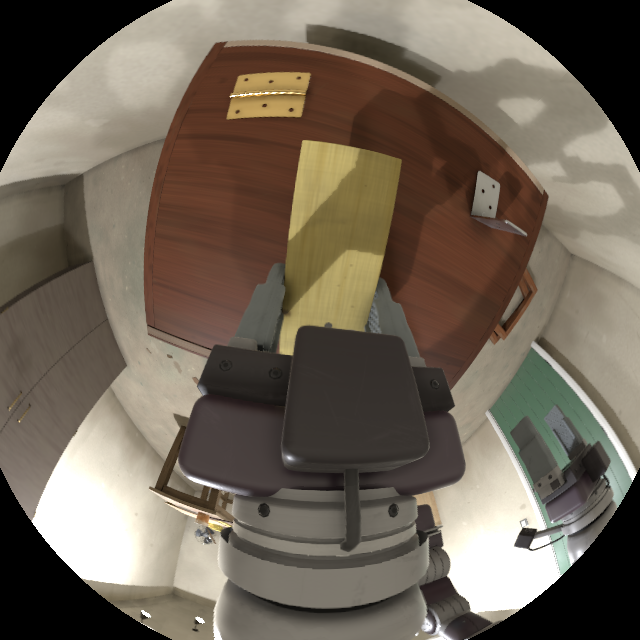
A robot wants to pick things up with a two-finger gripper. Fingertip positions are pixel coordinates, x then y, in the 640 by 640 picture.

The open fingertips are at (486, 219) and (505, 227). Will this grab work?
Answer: No

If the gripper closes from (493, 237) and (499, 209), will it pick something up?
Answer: Yes

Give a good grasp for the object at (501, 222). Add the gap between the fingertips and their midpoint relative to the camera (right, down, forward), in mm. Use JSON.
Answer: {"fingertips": [[494, 235], [500, 213]], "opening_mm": 27, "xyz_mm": [185, -100, 151]}

